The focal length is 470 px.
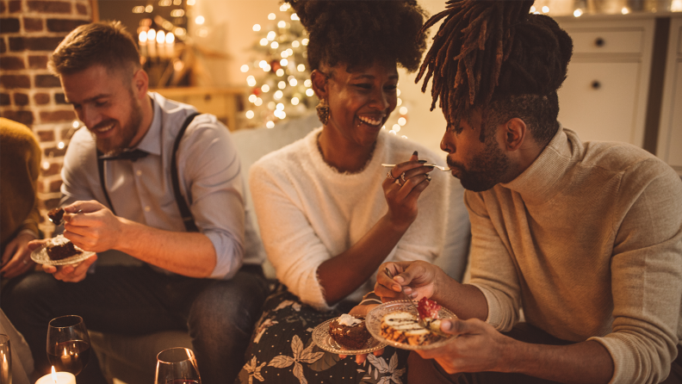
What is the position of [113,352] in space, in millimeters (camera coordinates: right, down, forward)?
(-848, 598, 1734)

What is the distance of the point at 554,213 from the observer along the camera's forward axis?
1218mm

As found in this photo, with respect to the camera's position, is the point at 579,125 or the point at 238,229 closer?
the point at 238,229

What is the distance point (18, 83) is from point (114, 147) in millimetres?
1409

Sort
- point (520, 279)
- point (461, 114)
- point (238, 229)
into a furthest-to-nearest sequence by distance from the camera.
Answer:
point (238, 229) → point (520, 279) → point (461, 114)

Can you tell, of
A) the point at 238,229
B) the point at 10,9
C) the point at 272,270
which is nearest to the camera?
the point at 238,229

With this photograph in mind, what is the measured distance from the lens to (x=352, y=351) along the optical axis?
1.03m

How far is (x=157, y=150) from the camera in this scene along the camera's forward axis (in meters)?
1.71

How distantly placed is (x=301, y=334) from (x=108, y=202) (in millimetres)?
1002

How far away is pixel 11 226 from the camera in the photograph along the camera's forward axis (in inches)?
69.4

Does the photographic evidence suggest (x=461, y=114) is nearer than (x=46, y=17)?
Yes

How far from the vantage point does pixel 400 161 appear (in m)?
1.60

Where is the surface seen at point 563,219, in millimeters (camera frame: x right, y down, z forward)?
(578, 70, 1210)

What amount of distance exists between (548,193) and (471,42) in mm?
438

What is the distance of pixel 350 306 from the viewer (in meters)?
1.57

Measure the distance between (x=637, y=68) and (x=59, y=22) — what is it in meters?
3.42

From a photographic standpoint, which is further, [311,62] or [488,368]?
[311,62]

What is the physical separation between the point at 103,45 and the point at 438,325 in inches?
56.8

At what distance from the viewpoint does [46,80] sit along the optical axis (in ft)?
8.66

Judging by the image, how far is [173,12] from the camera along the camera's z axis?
4852 mm

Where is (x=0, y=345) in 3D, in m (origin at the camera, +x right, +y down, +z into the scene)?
(-0.71, 0.32, 0.98)

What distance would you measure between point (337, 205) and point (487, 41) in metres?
0.75

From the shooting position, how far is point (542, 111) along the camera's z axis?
115cm
